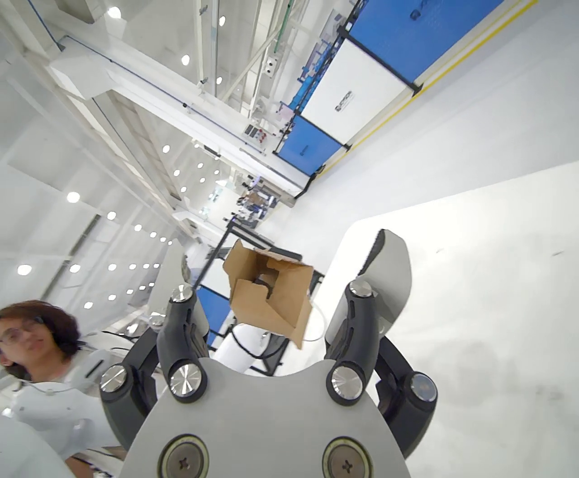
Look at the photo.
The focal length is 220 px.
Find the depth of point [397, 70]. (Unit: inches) 91.9 inches
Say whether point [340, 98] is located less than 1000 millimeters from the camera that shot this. nope
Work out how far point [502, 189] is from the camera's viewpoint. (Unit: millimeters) 344 millimeters
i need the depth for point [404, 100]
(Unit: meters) 2.609 meters
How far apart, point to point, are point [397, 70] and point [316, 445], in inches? 130.5 inches
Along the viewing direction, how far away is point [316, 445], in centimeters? 4.8 centimeters
